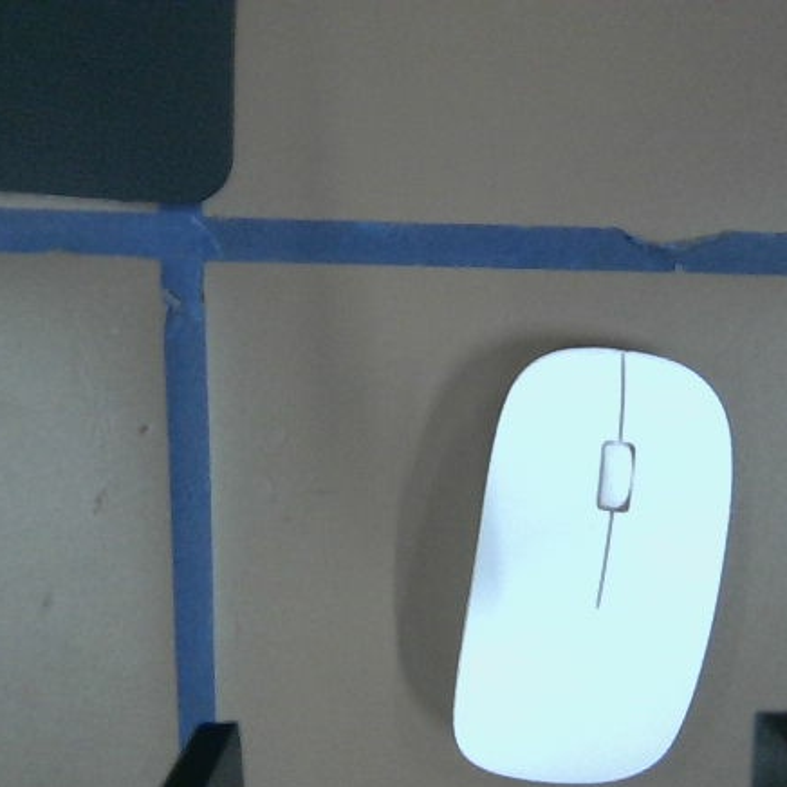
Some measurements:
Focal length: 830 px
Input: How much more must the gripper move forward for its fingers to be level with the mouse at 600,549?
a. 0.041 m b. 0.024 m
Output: a. 0.041 m
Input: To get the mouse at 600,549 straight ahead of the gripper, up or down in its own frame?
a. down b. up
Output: b. up
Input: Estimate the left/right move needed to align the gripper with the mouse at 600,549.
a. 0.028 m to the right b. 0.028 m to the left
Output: a. 0.028 m to the right
